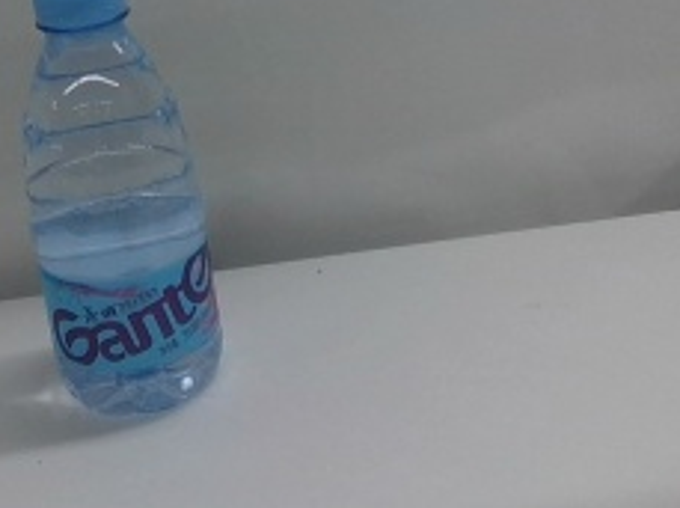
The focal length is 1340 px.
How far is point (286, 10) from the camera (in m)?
0.60
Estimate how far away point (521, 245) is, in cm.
60.2
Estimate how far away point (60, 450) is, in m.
0.50
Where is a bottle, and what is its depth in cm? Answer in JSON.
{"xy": [117, 203], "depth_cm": 48.2}
